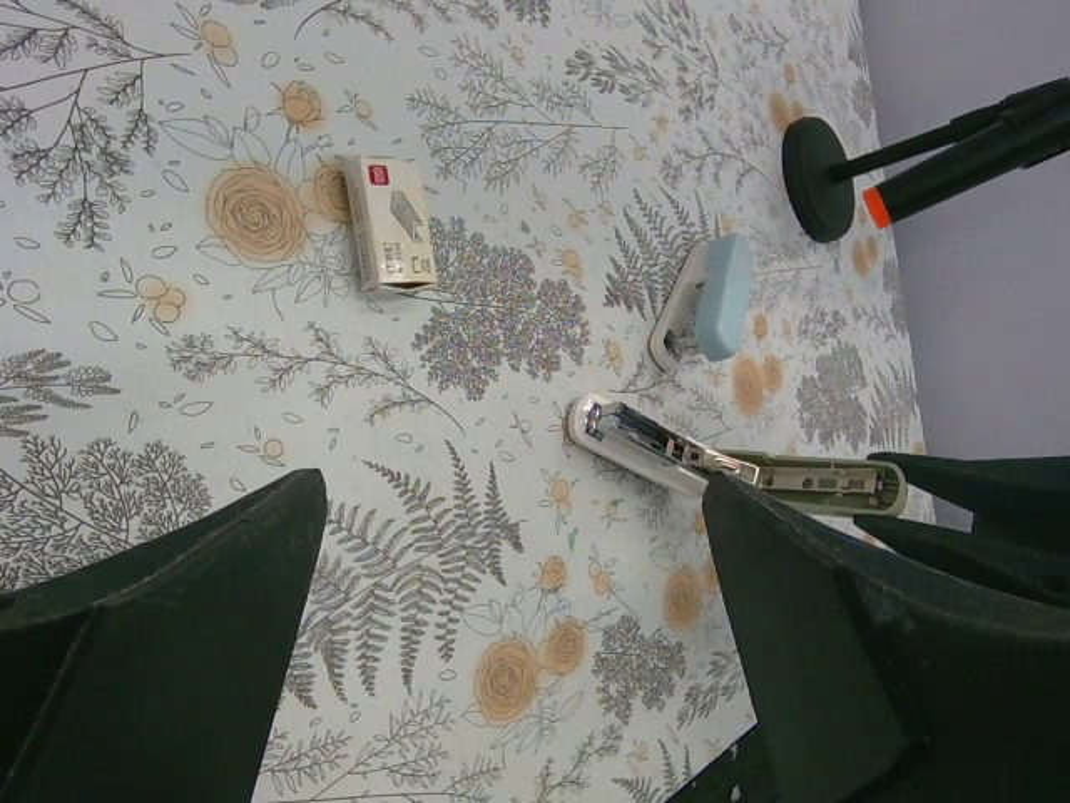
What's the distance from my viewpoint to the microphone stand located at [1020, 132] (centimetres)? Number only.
44.3

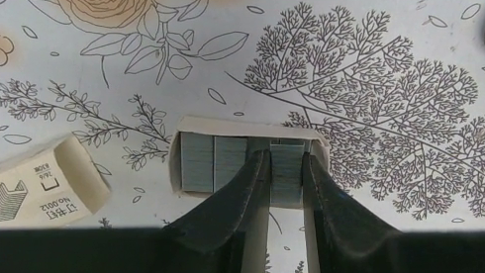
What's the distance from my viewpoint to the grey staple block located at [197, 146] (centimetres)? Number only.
15.5

